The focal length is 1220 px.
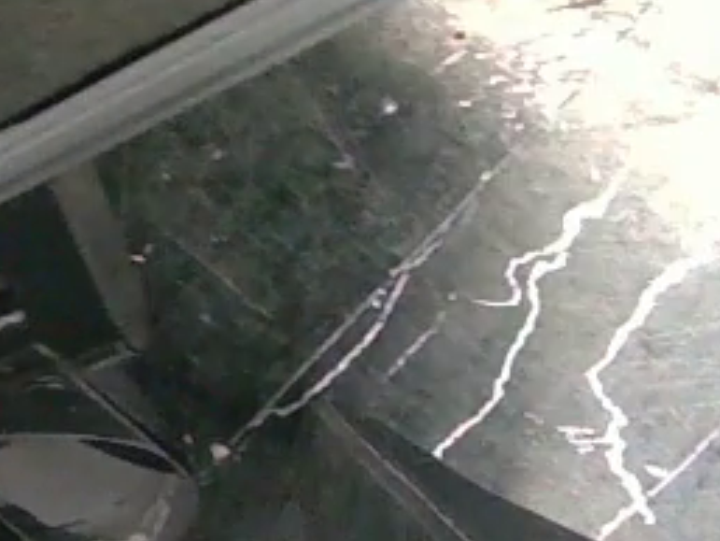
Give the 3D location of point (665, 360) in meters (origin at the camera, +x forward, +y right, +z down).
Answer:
(0.156, 0.035, 0.011)

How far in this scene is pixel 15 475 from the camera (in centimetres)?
11.8

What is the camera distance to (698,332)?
15.6 centimetres

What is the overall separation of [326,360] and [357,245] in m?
0.01

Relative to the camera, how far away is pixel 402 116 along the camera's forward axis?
14.6cm

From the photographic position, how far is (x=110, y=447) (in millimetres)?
123

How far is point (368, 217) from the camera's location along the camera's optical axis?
15.0cm

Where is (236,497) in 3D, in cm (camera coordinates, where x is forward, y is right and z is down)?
(15.9, -1.6, 2.9)

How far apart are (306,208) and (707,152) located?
0.04 m

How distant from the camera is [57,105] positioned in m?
0.09

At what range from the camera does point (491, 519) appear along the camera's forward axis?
0.11m

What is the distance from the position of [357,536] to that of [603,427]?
47mm

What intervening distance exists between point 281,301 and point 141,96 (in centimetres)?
6.3

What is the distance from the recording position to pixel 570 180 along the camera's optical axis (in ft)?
0.49

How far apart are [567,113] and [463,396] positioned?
0.04 metres

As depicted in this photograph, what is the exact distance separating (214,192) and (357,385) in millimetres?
30

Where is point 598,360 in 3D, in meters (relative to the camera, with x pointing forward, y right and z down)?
(0.156, 0.027, 0.011)

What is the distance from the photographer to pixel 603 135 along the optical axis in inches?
5.84
